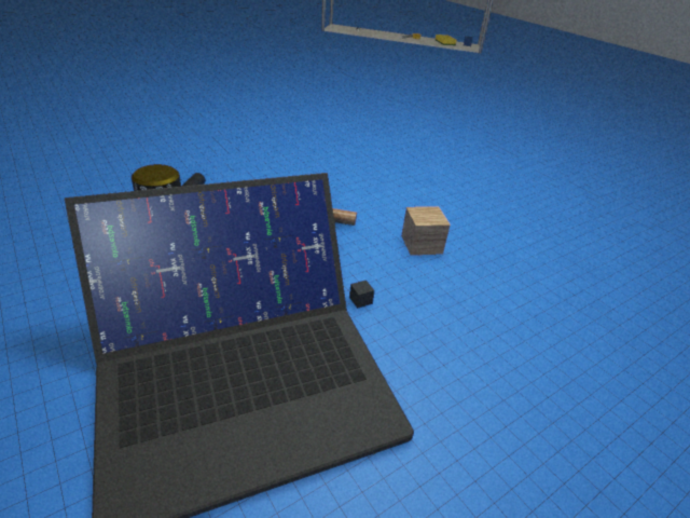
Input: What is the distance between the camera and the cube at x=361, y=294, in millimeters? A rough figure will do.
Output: 653
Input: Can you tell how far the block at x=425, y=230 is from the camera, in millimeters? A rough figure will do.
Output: 758
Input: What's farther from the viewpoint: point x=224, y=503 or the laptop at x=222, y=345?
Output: laptop at x=222, y=345
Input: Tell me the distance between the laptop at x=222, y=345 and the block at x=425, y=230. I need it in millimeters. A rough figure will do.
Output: 368
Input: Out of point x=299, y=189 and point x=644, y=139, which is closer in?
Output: point x=299, y=189
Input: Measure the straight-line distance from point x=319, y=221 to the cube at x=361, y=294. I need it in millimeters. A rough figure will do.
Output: 117
